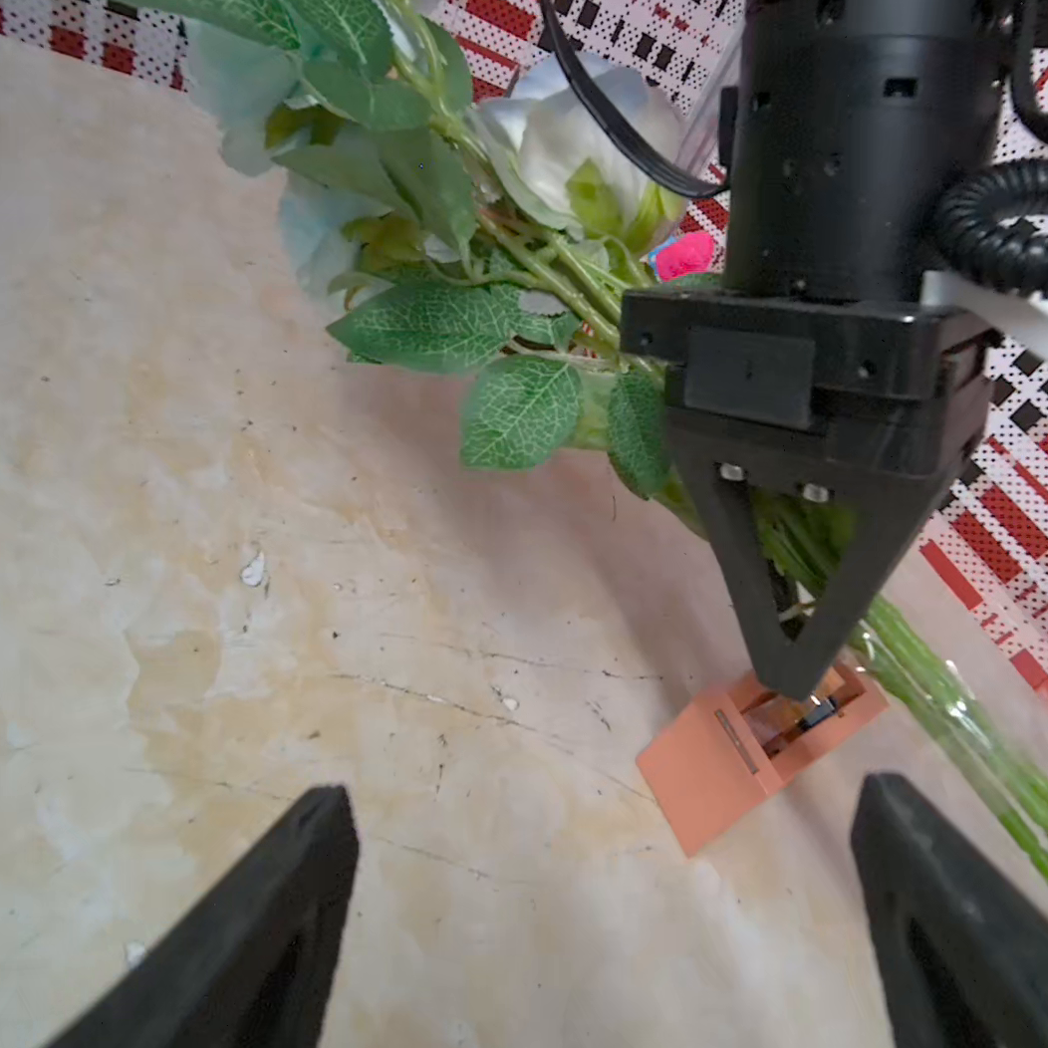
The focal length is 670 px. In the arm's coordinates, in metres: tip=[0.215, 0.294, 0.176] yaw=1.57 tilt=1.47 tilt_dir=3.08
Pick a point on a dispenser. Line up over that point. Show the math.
Dispenser: at (712, 770)
Spot straight below the gripper: below the image
Gap right in the image ≈ 0.118 m
Gap up in the image ≈ 0.114 m
Image right, in the arm's axes = (cos(yaw), sin(yaw)) = (cos(1.57), sin(1.57)) = (0.001, 1.000)
Image up, in the arm's axes = (-sin(yaw), cos(yaw)) = (-1.000, 0.001)
Move = gap right · image right + gap up · image up = 0.118 · (0.001, 1.000) + 0.114 · (-1.000, 0.001) = (-0.114, 0.118) m
Target = tip + move = (0.215, 0.294) + (-0.114, 0.118) = (0.101, 0.412) m
Length of the move = √((-0.114)² + 0.118²) = 0.164 m
Lined up before moving (within 0.02 m)? 0.164 ≥ 0.02, so no
